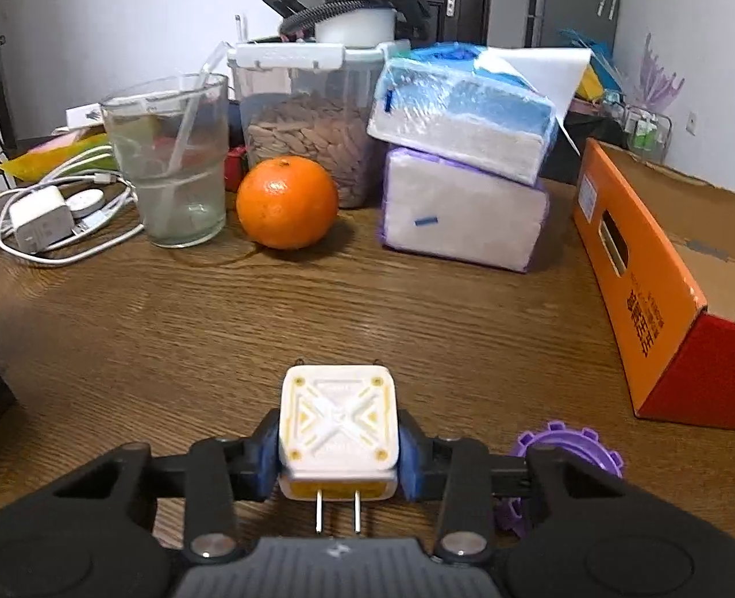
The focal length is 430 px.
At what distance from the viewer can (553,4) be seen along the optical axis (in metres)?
2.02

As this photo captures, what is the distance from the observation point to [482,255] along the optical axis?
0.880ft

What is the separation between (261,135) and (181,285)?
13.2 cm

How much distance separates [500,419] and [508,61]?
228 millimetres

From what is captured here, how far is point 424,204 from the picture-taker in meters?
0.25

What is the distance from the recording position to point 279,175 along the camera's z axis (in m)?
0.25

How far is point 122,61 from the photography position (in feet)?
7.46

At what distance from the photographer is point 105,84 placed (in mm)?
2402

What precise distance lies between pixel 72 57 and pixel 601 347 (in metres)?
3.61

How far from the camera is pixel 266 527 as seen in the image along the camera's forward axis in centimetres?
13.8

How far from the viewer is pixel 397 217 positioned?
263 millimetres

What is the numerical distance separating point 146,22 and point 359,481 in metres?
3.04

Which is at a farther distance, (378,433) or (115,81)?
(115,81)

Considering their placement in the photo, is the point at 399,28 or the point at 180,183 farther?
the point at 399,28

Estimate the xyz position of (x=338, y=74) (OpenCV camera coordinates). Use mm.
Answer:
(-17, -145, 252)

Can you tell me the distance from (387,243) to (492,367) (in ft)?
0.36

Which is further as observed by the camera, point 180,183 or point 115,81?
point 115,81

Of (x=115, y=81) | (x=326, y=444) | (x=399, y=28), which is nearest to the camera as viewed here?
(x=326, y=444)

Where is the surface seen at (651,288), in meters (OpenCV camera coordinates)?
(0.145, -0.007, 0.185)

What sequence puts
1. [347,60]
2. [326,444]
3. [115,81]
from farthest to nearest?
[115,81] > [347,60] > [326,444]

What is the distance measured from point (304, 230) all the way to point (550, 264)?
0.17 meters

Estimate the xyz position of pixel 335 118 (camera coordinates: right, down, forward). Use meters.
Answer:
(-0.020, -0.124, 0.277)

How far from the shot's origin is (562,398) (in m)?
0.19
